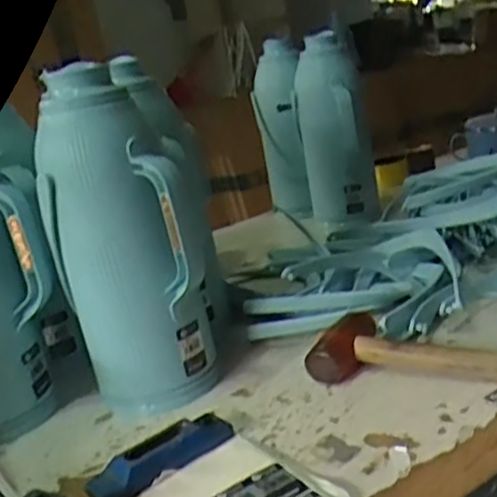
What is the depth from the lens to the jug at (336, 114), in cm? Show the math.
Edge pixels: (318, 32), (349, 221)
Actual size parallel to the image plane ≈ 37.6 cm
Size in the image = √((349 - 318)² + (221 - 32)²) = 192 px
Focal length ≈ 700 px
Depth = focal length × actual size / size in the image = 700 × 37.6 / 192 = 137.1 cm
